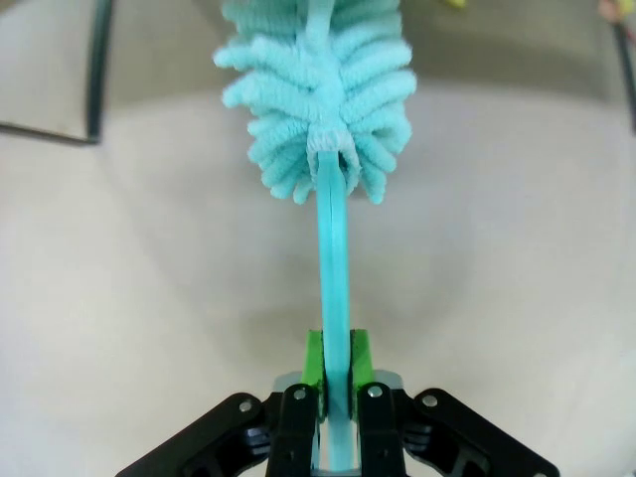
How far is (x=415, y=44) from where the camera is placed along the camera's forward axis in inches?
7.28

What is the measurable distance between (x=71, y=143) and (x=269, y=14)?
6.59 inches

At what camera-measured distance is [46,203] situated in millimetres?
197

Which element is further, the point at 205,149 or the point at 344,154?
the point at 205,149

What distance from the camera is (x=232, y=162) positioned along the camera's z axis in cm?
19.5

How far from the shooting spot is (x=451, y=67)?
0.19 m

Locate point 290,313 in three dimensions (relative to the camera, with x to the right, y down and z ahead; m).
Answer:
(-0.016, 0.040, 0.209)

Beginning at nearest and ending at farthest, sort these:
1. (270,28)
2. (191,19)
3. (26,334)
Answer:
(270,28), (191,19), (26,334)

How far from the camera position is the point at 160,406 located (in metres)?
0.22

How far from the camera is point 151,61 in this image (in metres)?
0.18

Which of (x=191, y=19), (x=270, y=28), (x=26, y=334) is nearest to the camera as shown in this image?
(x=270, y=28)

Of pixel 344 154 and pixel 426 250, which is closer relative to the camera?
pixel 344 154

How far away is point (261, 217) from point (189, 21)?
0.13 metres

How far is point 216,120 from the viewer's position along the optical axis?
0.628 feet

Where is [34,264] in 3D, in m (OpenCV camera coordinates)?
(-0.206, 0.013, 0.204)

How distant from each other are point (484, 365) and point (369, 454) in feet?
0.57

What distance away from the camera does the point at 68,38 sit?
7.02 inches

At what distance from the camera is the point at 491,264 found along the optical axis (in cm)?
20.5

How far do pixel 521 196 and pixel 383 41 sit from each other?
0.14 meters

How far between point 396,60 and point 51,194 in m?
0.23

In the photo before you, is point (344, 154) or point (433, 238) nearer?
point (344, 154)

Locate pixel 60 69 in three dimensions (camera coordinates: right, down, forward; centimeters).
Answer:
(-18.0, -12.4, 18.2)
